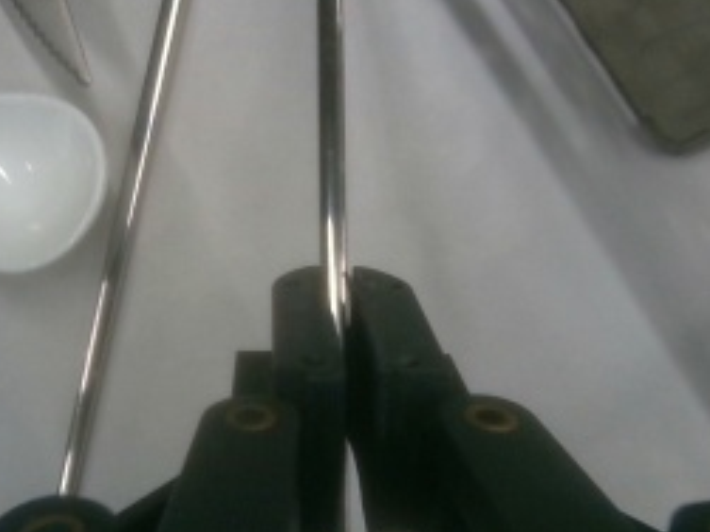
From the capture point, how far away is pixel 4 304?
0.145m

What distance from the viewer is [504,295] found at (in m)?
0.160

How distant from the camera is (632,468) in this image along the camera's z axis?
6.34 inches

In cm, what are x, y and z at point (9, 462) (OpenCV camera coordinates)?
(-8.6, 4.9, 14.3)

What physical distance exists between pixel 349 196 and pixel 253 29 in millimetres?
50

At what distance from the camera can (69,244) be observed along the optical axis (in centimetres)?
12.6

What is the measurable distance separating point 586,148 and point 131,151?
0.117 meters

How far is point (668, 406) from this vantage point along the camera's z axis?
0.163m

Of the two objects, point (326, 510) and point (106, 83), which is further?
point (106, 83)

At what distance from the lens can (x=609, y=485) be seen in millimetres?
160

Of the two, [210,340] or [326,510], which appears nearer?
[326,510]

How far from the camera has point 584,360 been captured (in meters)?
0.162

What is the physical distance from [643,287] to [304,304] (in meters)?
0.112

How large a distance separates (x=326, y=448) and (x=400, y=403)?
10 mm

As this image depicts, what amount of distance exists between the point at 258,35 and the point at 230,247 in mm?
56

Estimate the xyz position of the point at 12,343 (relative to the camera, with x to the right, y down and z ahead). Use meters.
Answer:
(-0.086, 0.020, 0.145)

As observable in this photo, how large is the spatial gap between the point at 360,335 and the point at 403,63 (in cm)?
10.1

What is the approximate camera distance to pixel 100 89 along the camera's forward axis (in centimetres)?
15.2

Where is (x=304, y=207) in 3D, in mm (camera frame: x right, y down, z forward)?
(-13, -15, 156)

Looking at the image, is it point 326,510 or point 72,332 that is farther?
point 72,332

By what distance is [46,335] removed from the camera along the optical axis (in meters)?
0.146
